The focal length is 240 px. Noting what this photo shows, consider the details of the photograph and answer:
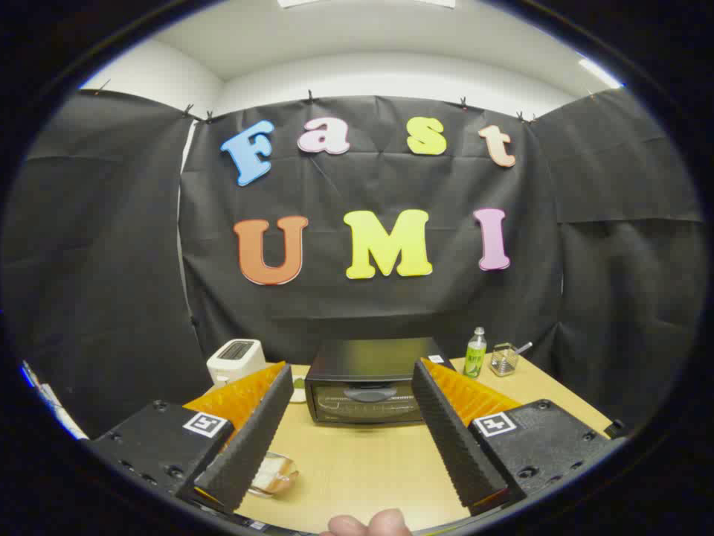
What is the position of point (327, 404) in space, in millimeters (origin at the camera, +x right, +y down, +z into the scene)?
(-65, 350, 451)

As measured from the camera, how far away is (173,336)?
0.72 m

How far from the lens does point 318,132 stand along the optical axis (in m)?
0.89

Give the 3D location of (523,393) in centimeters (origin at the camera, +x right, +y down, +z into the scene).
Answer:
(51.9, 44.2, 49.6)

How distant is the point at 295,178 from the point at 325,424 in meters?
1.01

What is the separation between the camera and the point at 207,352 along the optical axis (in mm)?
870

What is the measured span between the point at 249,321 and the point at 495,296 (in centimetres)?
107.0

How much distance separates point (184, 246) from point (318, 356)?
2.604 ft

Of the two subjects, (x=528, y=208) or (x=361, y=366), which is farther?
(x=528, y=208)

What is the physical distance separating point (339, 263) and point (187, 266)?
0.67 m

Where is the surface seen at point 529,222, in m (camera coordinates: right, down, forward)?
(0.842, -0.260, 0.926)

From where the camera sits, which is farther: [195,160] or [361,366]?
[195,160]

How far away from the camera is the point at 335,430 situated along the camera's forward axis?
0.47 metres

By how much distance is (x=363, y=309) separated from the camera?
3.069ft

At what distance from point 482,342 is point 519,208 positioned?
776 millimetres

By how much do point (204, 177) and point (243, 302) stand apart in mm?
670

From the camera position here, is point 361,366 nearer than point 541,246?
Yes

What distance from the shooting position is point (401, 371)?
0.47 meters

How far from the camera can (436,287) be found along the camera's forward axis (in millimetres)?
942

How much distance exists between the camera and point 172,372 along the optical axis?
0.66 meters

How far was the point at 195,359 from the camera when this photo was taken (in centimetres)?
80.5
